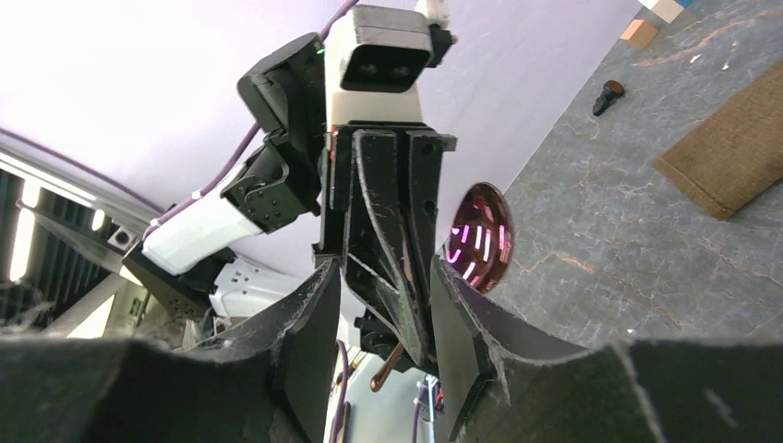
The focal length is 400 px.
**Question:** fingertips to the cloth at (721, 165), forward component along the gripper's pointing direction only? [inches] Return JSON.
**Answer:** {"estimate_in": 5.1}

